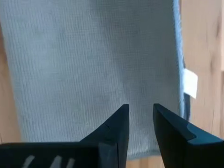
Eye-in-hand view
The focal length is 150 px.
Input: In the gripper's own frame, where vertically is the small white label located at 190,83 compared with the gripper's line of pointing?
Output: 0.5 centimeters up
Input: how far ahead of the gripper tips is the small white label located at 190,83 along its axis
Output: approx. 4.3 centimeters
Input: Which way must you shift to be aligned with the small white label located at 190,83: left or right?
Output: right
